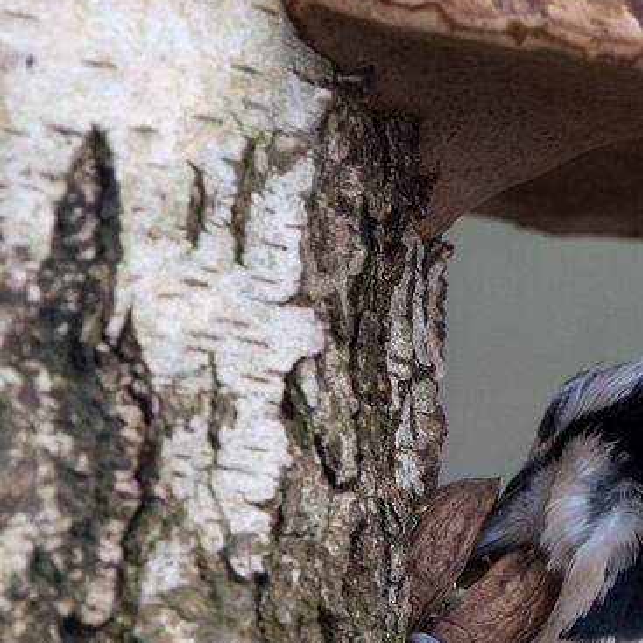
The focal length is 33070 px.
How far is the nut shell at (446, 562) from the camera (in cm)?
660.9
